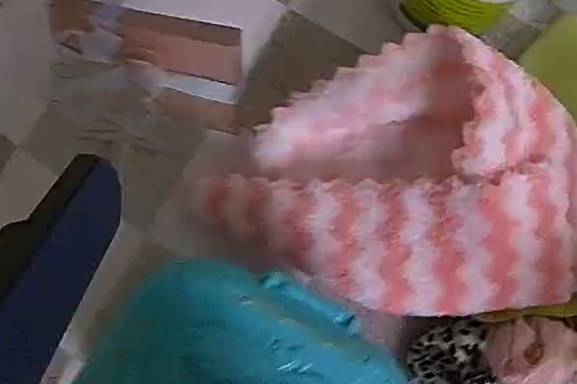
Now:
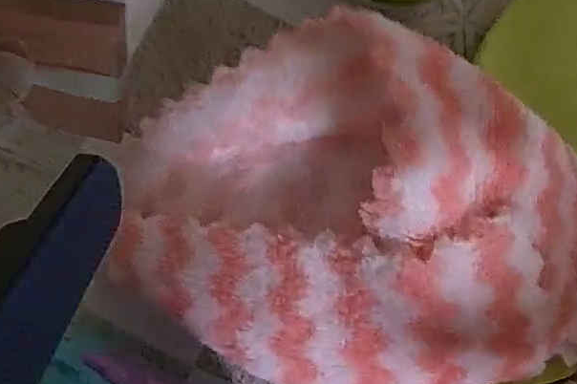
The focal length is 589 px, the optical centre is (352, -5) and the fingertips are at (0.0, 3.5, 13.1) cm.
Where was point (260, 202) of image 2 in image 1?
[366, 166]
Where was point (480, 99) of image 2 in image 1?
[527, 89]
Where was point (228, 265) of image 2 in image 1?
[346, 209]
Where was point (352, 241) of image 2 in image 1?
[443, 179]
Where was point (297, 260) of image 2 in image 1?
[401, 199]
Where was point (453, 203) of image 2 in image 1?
[513, 151]
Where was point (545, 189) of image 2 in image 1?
[569, 153]
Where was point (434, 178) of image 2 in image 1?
[502, 131]
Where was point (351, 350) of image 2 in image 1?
[438, 267]
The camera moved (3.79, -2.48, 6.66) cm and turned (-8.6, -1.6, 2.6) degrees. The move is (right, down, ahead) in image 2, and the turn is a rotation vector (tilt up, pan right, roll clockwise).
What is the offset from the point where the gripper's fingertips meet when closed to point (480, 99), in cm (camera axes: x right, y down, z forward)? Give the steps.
Same point in image 1: (527, 89)
Lens distortion: small
Corrected for the turn = (527, 89) rotated by (8.6, 1.6, -2.6) degrees = (545, -8)
Disparity in y = -8 - 99 = -107 px
Pixels from centre = -8 - (-5) = -3 px
Depth = (focal length * move down - pixels from centre * move ahead) / disparity = (589 * (-2.48) - (-3) * 6.66) / (-107) = (-1460.72 - (-19.98)) / (-107) = -1440.74 / (-107) = 13.5 cm
Right of the camera = (x - centre x) * depth / focal length = (480 - 352) * 13.5 / 589 = 2.9 cm
Down from the camera = (y - centre y) * depth / focal length = (99 - (-5)) * 13.5 / 589 = 2.4 cm
Offset = (right, down, depth) - fingertips = (2.9, 2.4, 13.5) - (0.0, 3.5, 13.1) = (2.9, -1.1, 0.4) cm
Between the fingers? maybe
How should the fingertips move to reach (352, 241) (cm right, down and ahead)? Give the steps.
Same point in image 1: (443, 179)
Lens distortion: significant, but it mostly cancels in the depth
Corrected for the turn = (443, 179) rotated by (8.6, 1.6, -2.6) degrees = (463, 82)
Disparity in y = 82 - 241 = -159 px
Pixels from centre = 82 - (-5) = 87 px
Depth = (focal length * move down - pixels from centre * move ahead) / disparity = (589 * (-2.48) - 87 * 6.66) / (-159) = (-1460.72 - 579.42) / (-159) = -2040.14 / (-159) = 12.8 cm
Right of the camera ≈ 0.0 cm
Down from the camera ≈ 5.7 cm
Offset = (right, down, depth) - fingertips = (0.0, 5.7, 12.8) - (0.0, 3.5, 13.1) = (0.0, 2.2, -0.3) cm
Between the fingers? no
